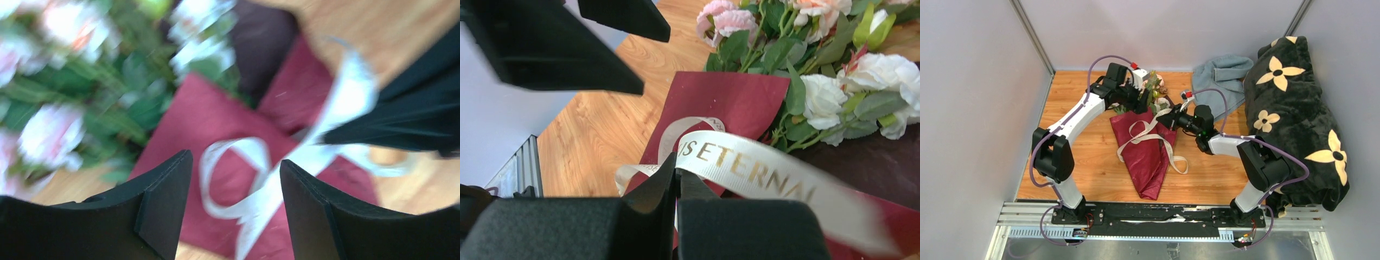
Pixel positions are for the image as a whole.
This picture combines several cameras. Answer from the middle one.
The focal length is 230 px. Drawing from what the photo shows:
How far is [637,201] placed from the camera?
7.3 cm

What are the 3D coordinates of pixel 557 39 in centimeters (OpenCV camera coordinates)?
(-6.9, -4.8, 12.3)

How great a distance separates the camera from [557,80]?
0.149 metres

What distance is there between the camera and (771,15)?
0.303 m

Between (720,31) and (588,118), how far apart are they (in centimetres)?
36.9

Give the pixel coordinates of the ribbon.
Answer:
[742,162]

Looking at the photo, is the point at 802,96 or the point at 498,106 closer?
the point at 802,96

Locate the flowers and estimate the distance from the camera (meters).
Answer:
[834,97], 0.202 meters

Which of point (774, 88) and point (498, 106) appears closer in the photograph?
point (774, 88)

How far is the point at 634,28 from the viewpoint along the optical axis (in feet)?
0.633

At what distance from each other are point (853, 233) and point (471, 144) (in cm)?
82.2

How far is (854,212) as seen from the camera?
0.464 ft

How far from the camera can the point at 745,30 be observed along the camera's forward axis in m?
0.311

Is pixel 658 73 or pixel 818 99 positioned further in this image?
pixel 658 73

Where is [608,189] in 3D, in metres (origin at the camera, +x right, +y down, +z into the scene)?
(-0.132, 0.102, 0.389)

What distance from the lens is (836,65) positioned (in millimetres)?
251

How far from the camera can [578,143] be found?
20.23 inches

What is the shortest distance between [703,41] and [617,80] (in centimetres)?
32.5

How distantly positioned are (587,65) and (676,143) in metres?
0.161
